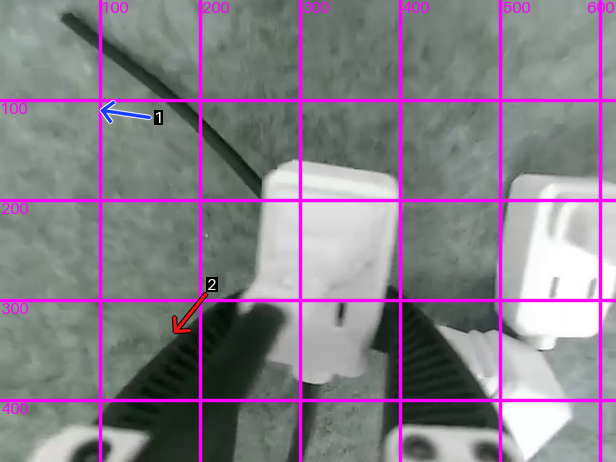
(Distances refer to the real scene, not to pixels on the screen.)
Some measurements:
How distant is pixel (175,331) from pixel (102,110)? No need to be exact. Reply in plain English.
approx 8 centimeters
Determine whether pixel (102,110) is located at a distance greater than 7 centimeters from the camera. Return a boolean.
true
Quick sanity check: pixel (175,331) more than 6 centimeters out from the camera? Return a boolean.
true
